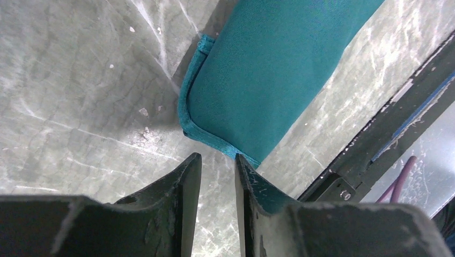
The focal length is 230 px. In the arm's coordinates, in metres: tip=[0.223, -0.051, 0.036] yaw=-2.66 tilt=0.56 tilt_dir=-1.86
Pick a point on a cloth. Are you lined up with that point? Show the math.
Cloth: at (259, 72)
Going straight down, the gripper lands at: (211, 148)
Offset right in the picture ~ 0.035 m
Offset up in the picture ~ 0.049 m
Picture right, in the arm's axes = (cos(yaw), sin(yaw)) = (cos(-2.66), sin(-2.66)) = (-0.886, -0.463)
Picture up, in the arm's axes = (-sin(yaw), cos(yaw)) = (0.463, -0.886)
Move = offset right * picture right + offset up * picture up = 0.035 * (-0.886, -0.463) + 0.049 * (0.463, -0.886) = (-0.008, -0.060) m
Target = tip + move = (0.223, -0.051) + (-0.008, -0.060) = (0.215, -0.111) m
Distance to move = sqrt((-0.008)**2 + (-0.060)**2) = 0.061 m
Lined up (within 0.02 m)? 0.061 >= 0.02, so no
